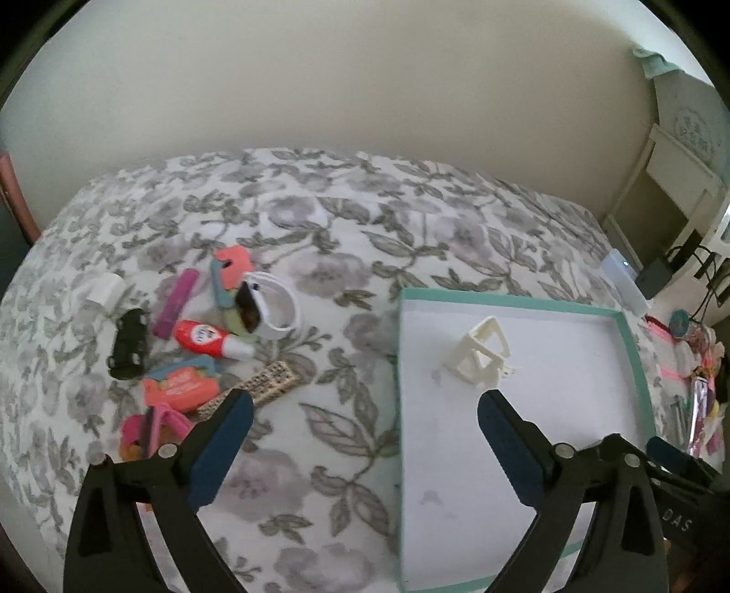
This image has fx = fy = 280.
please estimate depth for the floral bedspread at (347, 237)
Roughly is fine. About 292 millimeters
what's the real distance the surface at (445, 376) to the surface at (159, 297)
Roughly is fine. About 288 millimeters
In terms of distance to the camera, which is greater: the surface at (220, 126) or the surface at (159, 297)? The surface at (220, 126)
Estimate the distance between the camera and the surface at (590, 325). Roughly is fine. About 250 millimeters
